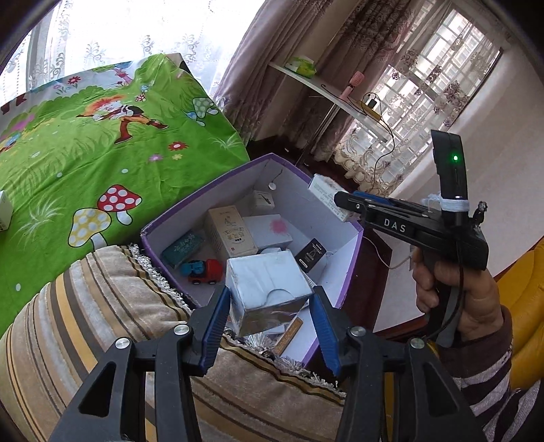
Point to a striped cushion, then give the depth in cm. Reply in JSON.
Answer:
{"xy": [101, 326], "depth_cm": 9.6}

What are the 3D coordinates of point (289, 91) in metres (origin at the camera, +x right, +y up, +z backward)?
(0.143, 0.986, -1.197)

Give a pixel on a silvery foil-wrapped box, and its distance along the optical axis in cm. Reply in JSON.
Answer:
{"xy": [268, 289], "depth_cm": 10.6}

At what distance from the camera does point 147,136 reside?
304 mm

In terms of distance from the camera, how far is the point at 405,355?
0.06 m

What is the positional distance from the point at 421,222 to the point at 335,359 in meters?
0.14

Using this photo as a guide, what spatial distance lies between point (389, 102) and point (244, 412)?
5.816 ft

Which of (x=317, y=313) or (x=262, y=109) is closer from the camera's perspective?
(x=317, y=313)

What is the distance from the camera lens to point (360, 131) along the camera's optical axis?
4.548ft

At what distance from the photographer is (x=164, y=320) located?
12.6 cm

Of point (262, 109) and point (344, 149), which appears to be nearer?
point (262, 109)

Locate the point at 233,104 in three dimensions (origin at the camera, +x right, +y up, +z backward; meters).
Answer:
(-0.175, 0.660, -0.906)

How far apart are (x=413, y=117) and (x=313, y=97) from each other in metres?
0.79

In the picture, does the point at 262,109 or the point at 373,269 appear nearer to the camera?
the point at 262,109

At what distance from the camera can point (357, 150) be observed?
1.49 m

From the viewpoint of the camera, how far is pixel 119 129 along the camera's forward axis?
0.926 ft

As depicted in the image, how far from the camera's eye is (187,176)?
287 millimetres

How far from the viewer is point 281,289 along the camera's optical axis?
107mm

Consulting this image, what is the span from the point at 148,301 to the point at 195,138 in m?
0.31
